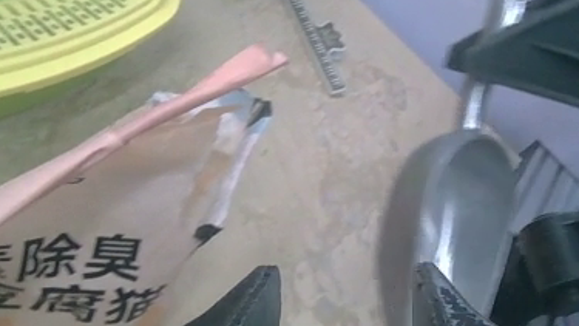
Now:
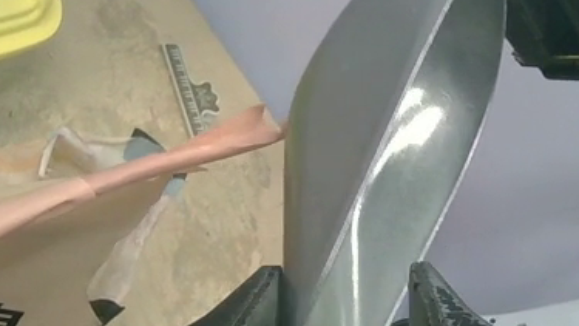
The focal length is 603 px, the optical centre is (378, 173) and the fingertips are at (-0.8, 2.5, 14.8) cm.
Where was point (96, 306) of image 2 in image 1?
[201, 230]
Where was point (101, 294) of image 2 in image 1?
[206, 220]
